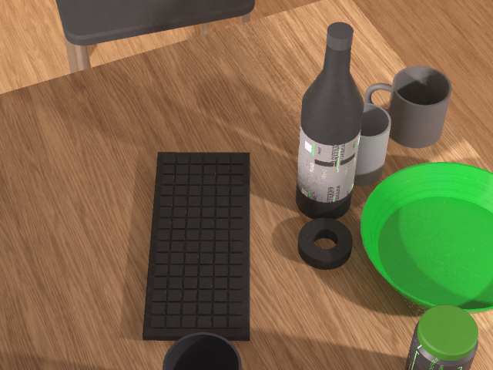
**If I'm looking through this camera, how far away is point (174, 280)?
A. 0.29 m B. 0.60 m C. 1.23 m**
C.

**Tell me the distance between the camera and the jar at (443, 340).
A. 1.04 m B. 0.58 m**
A.

**How far is the mug at (414, 117) from me, looking through this camera?
A. 1.35 m B. 7.90 m C. 4.38 m D. 2.43 m**
A.

**am i right that point (261, 55) is further from camera than point (441, 257)
A. Yes B. No**
A.

**depth of point (311, 75)
A. 0.96 m B. 0.62 m C. 1.49 m**
C.

**I need the actual distance from the jar at (443, 340) to the mug at (414, 117), not the on-screen one.
A. 0.12 m B. 0.74 m C. 0.22 m D. 0.41 m**
D.

